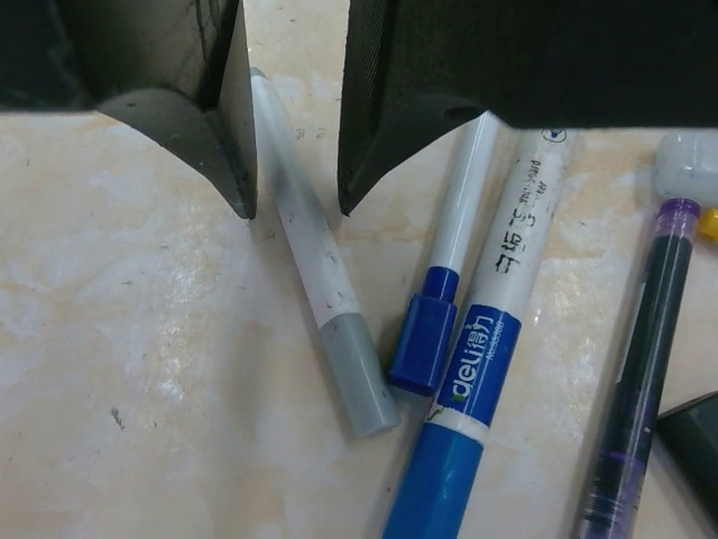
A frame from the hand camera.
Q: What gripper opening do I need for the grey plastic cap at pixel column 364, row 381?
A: 0.5 inches
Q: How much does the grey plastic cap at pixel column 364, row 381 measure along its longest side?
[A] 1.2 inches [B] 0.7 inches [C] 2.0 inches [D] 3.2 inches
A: [A]
